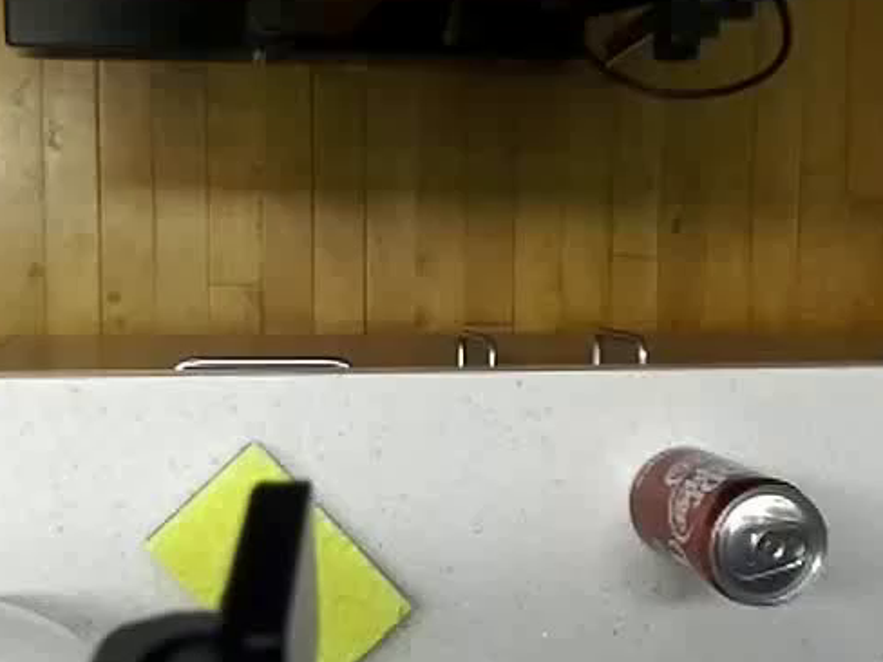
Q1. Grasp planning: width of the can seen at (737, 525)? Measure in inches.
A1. Approx. 2.1 in.

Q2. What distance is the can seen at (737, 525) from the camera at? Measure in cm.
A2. Approx. 56.2 cm.

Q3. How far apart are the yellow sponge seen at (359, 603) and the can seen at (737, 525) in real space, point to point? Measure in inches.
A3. Approx. 7.2 in.

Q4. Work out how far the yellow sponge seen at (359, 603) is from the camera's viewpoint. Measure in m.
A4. Approx. 0.634 m.

